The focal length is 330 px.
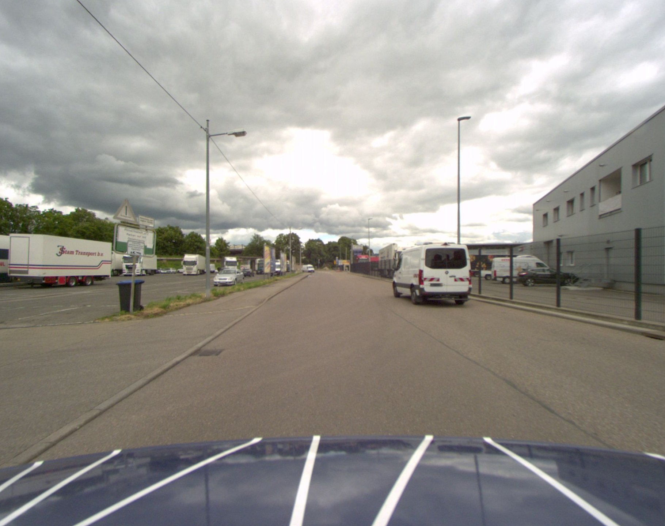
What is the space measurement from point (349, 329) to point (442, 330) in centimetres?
234

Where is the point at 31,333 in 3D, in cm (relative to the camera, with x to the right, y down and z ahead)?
(-745, 175, 783)

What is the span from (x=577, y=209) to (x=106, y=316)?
1419 inches

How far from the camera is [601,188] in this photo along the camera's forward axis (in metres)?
25.1

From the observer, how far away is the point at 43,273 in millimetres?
23350

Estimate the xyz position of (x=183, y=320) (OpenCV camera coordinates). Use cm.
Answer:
(-471, 181, 1022)

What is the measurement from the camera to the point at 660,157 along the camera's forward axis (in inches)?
720

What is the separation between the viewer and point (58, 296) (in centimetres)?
1998

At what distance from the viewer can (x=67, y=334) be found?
7.76 meters

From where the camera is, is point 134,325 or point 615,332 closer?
point 615,332

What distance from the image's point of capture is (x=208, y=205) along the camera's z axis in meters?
14.9

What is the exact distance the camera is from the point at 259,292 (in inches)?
776

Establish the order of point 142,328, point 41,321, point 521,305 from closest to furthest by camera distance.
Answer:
point 142,328
point 41,321
point 521,305

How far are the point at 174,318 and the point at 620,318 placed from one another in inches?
525

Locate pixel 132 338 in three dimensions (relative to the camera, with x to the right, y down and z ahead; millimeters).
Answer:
(-4782, 1799, 7671)

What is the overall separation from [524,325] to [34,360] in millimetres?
10996

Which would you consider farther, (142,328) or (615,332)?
(142,328)

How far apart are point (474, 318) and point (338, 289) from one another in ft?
42.1

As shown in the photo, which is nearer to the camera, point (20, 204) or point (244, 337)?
point (244, 337)

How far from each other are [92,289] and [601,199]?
3917 centimetres

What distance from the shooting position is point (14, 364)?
17.7ft

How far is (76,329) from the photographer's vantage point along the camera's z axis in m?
8.43

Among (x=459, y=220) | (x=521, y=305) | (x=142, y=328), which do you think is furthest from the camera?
(x=459, y=220)
